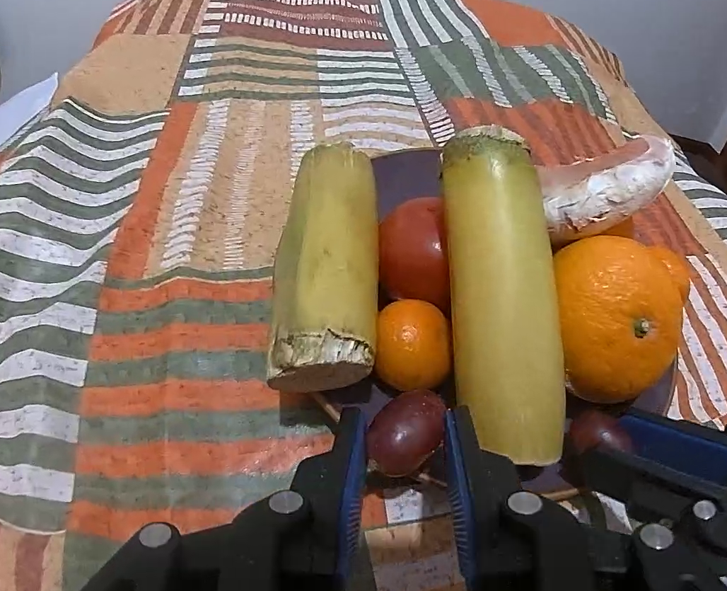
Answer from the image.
- the spot at pixel 105,130 camera distance (inches): 10.8
- camera depth of the spot at pixel 72,224 (inches): 8.3
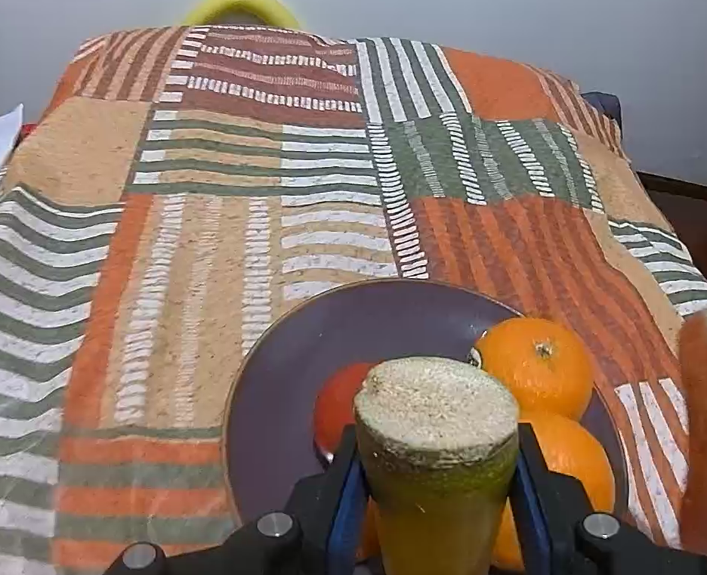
- the spot at pixel 668,20 camera distance (inches): 43.5
- camera depth of the spot at pixel 142,313 (inches): 9.9
